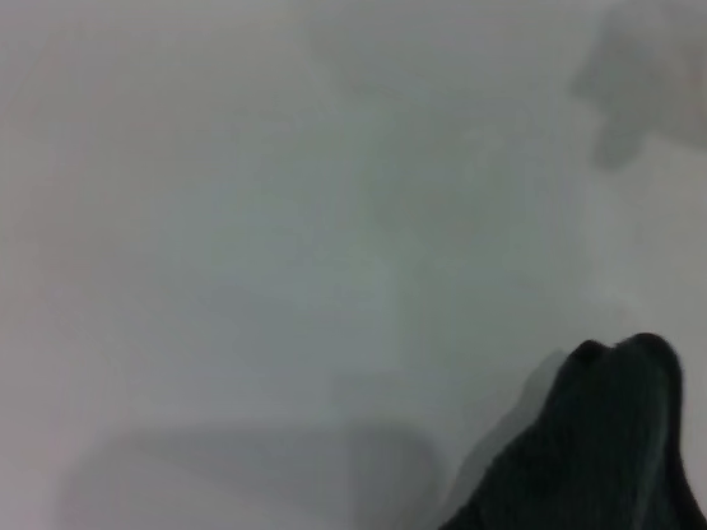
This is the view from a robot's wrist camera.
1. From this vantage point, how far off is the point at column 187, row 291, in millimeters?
247 millimeters
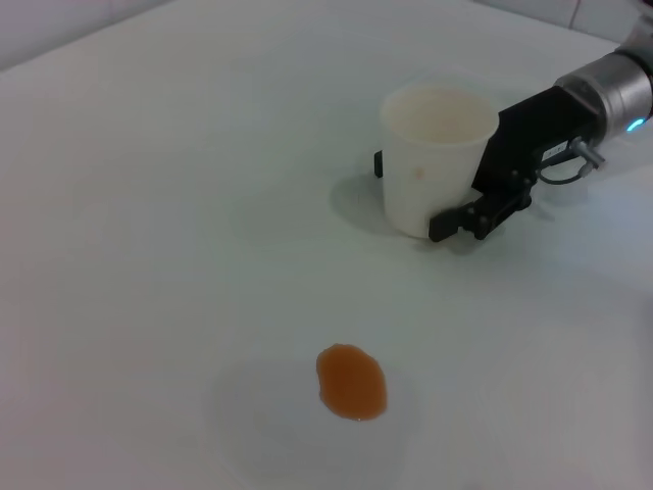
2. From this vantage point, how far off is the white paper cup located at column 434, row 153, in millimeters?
367 millimeters
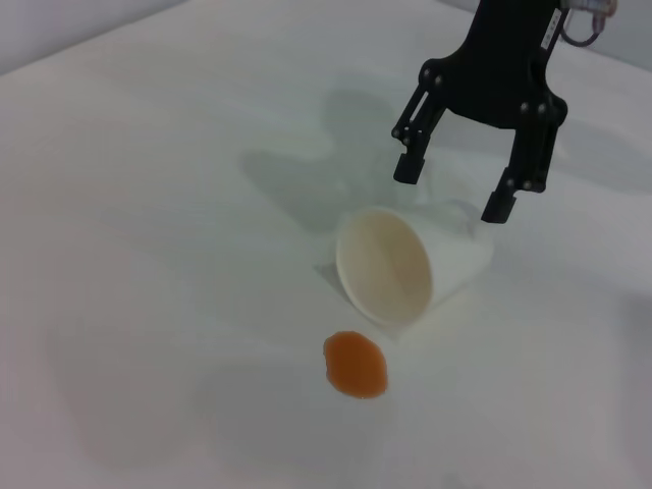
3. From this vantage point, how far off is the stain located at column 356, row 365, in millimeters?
349 millimeters
